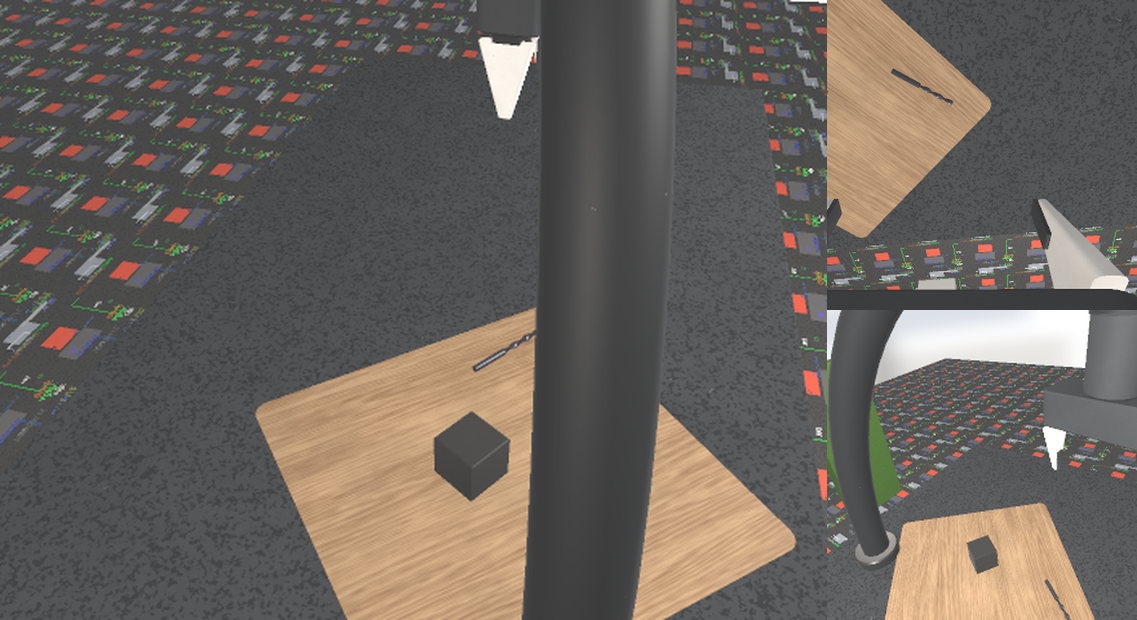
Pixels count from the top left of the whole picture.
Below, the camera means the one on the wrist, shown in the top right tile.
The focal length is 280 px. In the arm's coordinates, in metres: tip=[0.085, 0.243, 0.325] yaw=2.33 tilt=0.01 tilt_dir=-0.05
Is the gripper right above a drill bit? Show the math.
Drill bit: at (919, 86)
Going straight down, the gripper lands at: (949, 80)
Offset right in the picture: about -0.039 m
Offset up in the picture: about -0.006 m
Picture right, in the arm's axes = (cos(yaw), sin(yaw)) = (cos(2.33), sin(2.33)) = (-0.688, 0.725)
Picture up, in the arm's axes = (-sin(yaw), cos(yaw)) = (-0.725, -0.688)
Move = offset right * picture right + offset up * picture up = -0.039 * (-0.688, 0.725) + (-0.006) * (-0.725, -0.688) = (0.031, -0.024) m
Goal = tip + move = (0.085, 0.243) + (0.031, -0.024) = (0.116, 0.219) m
Length of the move = sqrt(0.031^2 + (-0.024)^2) = 0.039 m
Lined up (within 0.02 m)? 0.039 >= 0.02, so no
